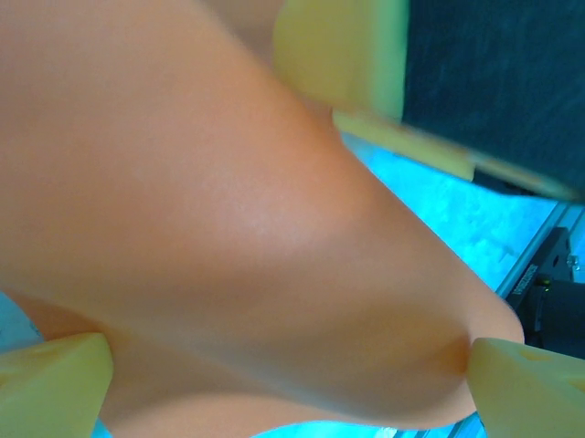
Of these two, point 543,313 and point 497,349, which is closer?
point 497,349

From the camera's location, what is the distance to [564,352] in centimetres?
24.7

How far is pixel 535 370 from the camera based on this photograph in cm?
7.1

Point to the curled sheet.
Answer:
[228,228]

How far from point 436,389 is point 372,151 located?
4.15 inches

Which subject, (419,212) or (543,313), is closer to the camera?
(419,212)

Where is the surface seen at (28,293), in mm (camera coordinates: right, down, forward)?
(-60, 17, 83)

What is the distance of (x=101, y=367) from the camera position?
9.0 cm

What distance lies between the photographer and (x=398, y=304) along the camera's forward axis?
0.300 feet

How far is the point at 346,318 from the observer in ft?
0.29

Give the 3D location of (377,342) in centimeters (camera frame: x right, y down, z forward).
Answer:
(2.3, 3.1, 9.2)

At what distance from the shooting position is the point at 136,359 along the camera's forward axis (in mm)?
97

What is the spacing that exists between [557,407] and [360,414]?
0.170 feet

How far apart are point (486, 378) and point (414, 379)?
1.7 cm

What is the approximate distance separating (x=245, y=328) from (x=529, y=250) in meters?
0.30

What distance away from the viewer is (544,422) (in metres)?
0.07

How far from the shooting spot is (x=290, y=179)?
8.2cm

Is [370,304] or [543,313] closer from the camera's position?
[370,304]
